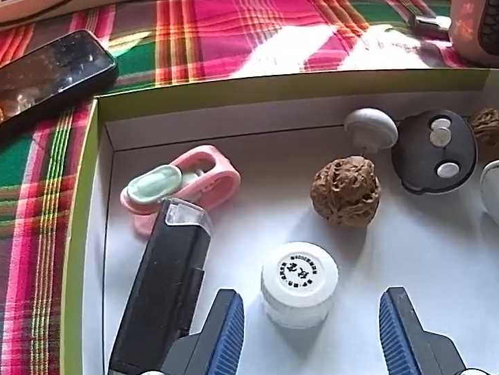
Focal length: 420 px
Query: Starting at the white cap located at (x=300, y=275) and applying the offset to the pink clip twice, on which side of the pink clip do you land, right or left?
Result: Left
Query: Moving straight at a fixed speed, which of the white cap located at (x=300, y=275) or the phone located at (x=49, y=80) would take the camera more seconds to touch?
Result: The phone
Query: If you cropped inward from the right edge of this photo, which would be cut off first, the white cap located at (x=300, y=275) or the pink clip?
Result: The white cap
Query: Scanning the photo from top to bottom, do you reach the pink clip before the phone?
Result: No
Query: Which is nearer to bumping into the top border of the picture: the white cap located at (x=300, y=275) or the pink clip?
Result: The pink clip
